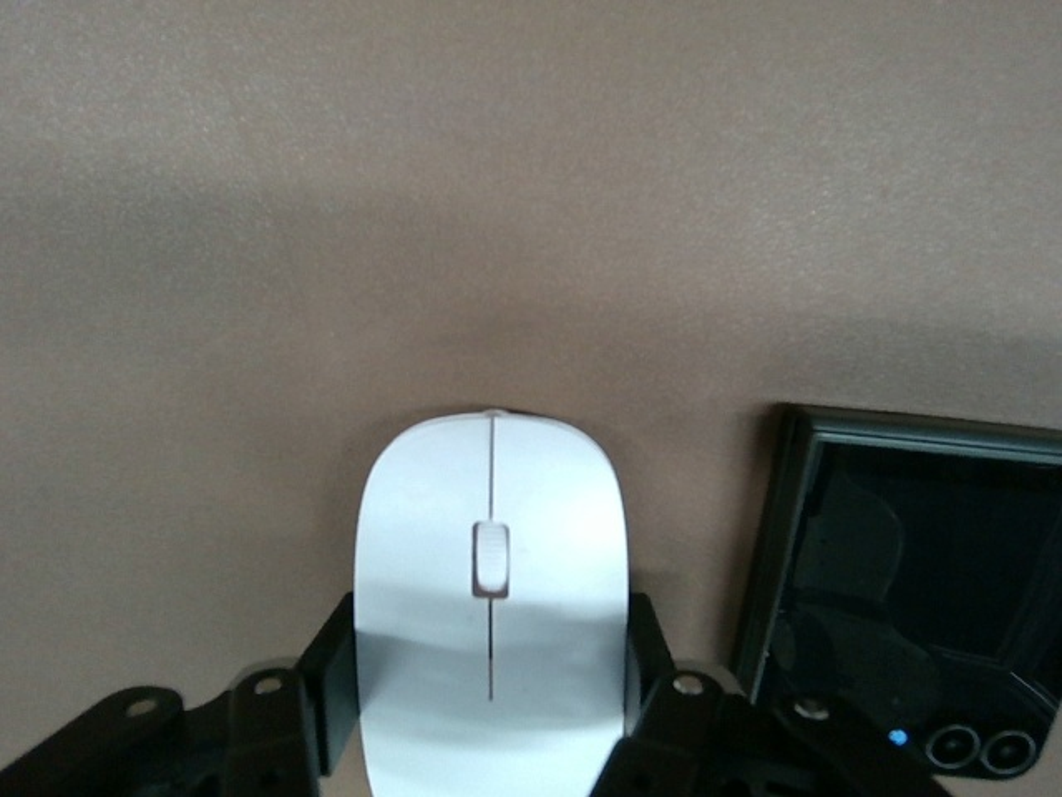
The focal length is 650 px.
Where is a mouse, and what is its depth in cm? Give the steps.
Location: (492, 588)
Edge pixels: (354, 603), (628, 603)
Span in the image = 628 − 354 = 274 px
Physical span ≈ 5.5 cm
Depth = focal length × physical span ÷ span in the image = 650 × 5.5 ÷ 274 = 13.0 cm
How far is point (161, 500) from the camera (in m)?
0.146
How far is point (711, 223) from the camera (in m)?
0.132
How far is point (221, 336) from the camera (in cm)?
13.7
